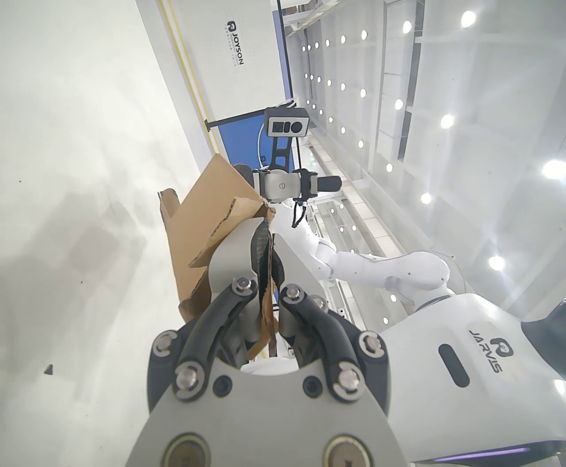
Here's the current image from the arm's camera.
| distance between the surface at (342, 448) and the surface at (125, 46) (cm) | 50.9 |
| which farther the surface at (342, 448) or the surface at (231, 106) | surface at (231, 106) |
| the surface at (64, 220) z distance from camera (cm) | 18.7 |
